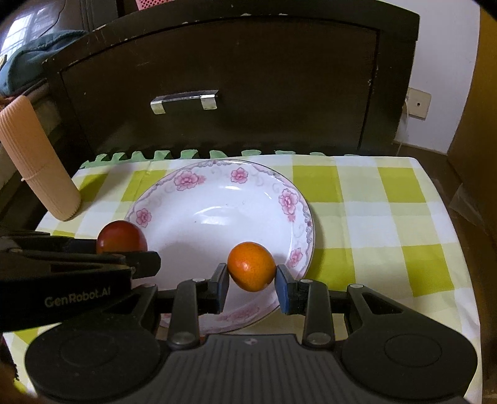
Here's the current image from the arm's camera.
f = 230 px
Which sits in front relative to the camera, the wall socket at pixel 418,100 or the red tomato at pixel 123,236?
=> the red tomato
Along the viewing direction, how far away is the metal drawer handle at pixel 185,101?
=> 25.2 cm
How wide is the small orange at pixel 251,264 from the gripper's point of view?
=> 2.7 cm
